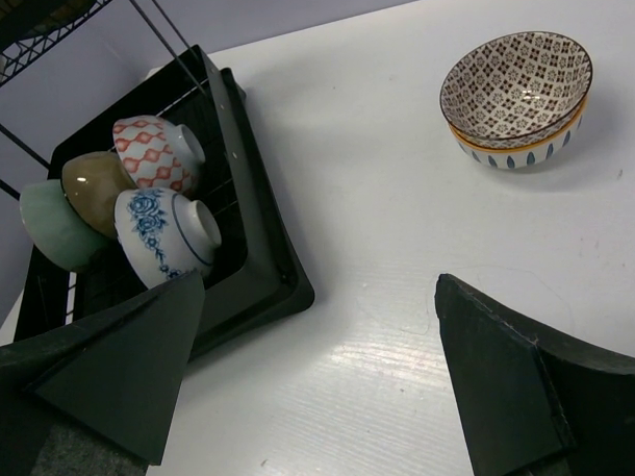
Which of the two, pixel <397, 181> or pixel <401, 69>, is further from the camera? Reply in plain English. Of the two, pixel <397, 181> and pixel <401, 69>, the farther is pixel <401, 69>.
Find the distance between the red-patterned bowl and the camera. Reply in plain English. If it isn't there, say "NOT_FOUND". The red-patterned bowl is at a depth of 16.6 inches.
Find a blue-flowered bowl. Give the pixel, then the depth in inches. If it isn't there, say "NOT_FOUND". <161, 234>, 13.6 inches
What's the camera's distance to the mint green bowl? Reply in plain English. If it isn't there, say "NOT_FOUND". From where the picture was taken, the mint green bowl is about 17.4 inches away.
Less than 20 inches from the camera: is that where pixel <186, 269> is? yes
